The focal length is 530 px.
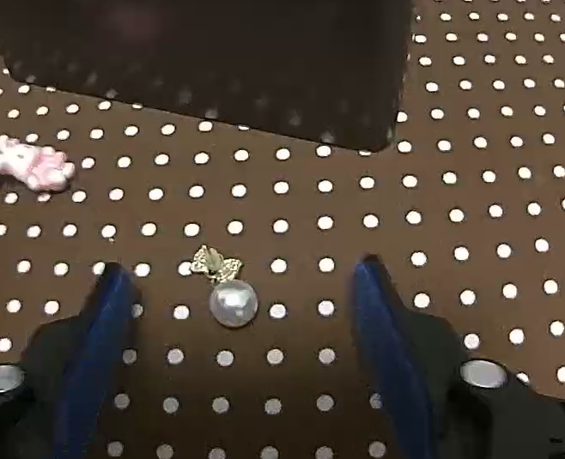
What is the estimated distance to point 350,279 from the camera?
134 millimetres

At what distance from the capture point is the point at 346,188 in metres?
0.147

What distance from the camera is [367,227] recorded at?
14.1 cm

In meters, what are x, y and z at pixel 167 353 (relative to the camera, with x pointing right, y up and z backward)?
(-0.027, -0.031, -0.126)

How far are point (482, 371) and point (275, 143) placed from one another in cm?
9.7

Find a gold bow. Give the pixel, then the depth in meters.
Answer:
[217,263], 0.135 meters

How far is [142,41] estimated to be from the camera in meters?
0.139

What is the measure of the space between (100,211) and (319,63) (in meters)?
0.074

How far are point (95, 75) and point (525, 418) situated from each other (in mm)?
153

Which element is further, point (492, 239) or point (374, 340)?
point (492, 239)

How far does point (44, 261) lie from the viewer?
0.139 meters

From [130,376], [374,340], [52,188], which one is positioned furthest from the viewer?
[52,188]

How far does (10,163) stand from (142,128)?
0.044 meters

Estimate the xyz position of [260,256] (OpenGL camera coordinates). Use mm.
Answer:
(-6, -7, -138)

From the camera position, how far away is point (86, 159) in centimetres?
15.7

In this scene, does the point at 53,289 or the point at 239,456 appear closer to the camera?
the point at 239,456

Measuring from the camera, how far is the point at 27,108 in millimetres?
169

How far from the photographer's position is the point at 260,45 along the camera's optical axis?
128 mm

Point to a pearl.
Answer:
(234, 304)
